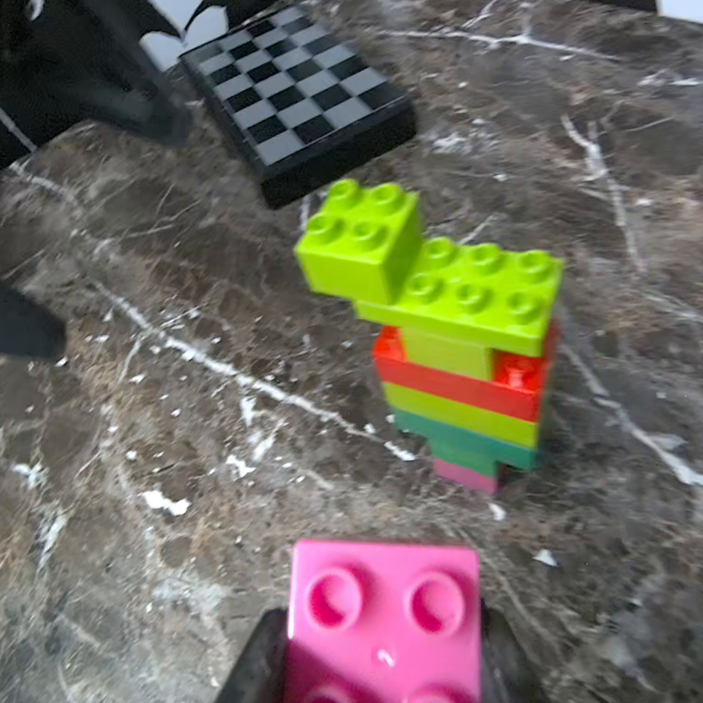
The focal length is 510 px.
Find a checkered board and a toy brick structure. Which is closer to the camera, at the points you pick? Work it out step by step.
Checkered board: pixel (309, 111), depth ≈ 44.2 cm
Toy brick structure: pixel (460, 304), depth ≈ 16.0 cm
Depths: 16.0 < 44.2
Closer: toy brick structure
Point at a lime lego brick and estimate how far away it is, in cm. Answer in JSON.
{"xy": [360, 244], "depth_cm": 15.9}
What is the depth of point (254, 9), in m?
0.703
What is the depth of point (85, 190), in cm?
49.5
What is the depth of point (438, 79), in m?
0.488
